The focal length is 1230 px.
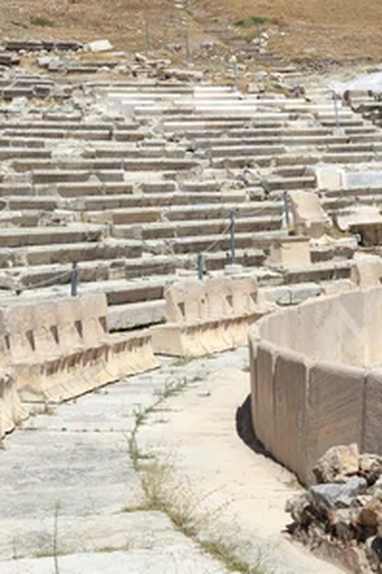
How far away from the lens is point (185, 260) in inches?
585

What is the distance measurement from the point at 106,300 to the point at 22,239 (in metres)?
2.59

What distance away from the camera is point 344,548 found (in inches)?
189

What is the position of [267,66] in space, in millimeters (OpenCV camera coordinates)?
(1805, -5183, 28511)

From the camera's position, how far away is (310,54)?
29612 millimetres

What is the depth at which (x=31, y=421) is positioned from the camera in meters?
8.70

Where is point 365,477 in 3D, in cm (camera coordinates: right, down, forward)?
(72, 78, 513)

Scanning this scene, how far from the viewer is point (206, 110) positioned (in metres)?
23.4

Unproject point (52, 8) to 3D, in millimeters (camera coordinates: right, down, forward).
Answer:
(-3667, -7358, 32054)

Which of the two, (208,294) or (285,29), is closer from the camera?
(208,294)

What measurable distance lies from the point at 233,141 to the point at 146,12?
12.6 metres

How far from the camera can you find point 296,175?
19488mm

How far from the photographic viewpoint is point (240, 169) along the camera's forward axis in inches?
775

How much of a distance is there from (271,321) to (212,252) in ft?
21.9

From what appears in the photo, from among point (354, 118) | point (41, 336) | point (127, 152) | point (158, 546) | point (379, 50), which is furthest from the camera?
point (379, 50)

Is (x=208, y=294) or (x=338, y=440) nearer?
(x=338, y=440)

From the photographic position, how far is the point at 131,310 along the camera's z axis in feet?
41.0

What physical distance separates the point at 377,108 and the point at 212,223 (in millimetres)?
9264

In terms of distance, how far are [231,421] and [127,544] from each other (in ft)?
10.9

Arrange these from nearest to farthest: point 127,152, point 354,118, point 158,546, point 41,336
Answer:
point 158,546 → point 41,336 → point 127,152 → point 354,118

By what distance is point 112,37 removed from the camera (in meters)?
30.1

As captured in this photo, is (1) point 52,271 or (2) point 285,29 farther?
(2) point 285,29

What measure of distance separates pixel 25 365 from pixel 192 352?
3.02 meters
